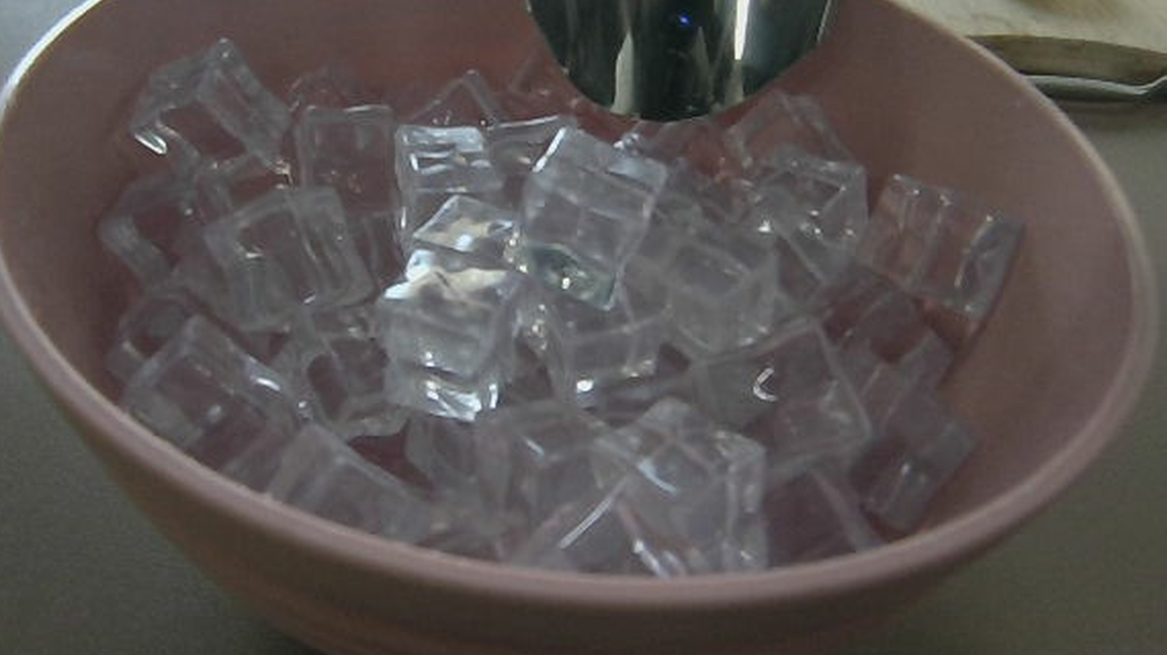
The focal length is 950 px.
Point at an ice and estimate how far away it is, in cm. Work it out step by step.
Pixel: (205, 107)
Edges: (137, 104), (278, 101)
Size in the image = √((278 - 137)² + (104 - 101)²) = 141 px
Physical size ≈ 3.0 cm
Depth = focal length × physical size / size in the image = 950 × 3.0 / 141 = 20.2 cm
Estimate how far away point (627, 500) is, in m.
0.151
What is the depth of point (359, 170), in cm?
21.4
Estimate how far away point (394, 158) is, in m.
0.215
